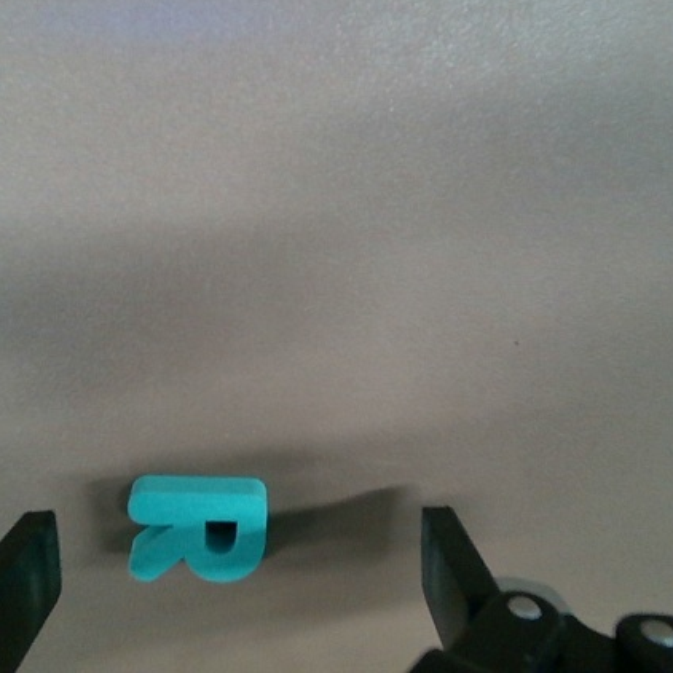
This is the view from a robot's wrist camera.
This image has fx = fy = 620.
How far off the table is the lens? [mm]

The lens's height over the table is 141 mm.

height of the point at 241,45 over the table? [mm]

Relative to the table, the height of the point at 241,45 is 0 mm.

